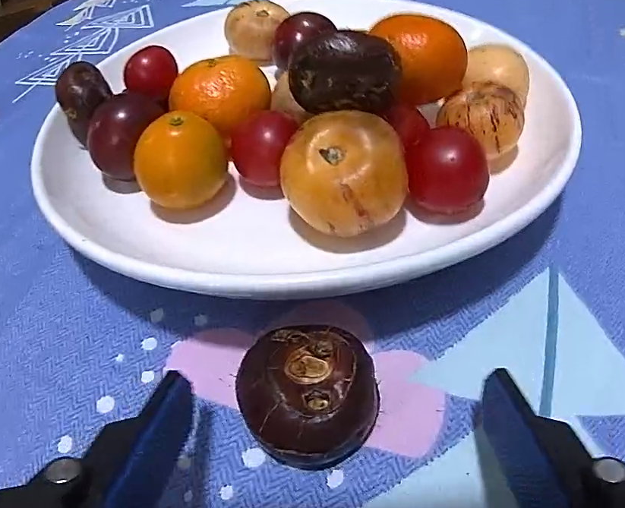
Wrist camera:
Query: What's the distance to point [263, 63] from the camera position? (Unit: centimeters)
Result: 27.5 cm
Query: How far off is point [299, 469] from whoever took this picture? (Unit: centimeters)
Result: 12.4 cm
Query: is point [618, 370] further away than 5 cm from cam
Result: yes
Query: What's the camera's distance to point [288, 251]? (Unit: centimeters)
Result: 16.8 cm
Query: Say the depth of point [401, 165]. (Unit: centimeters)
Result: 15.0 cm
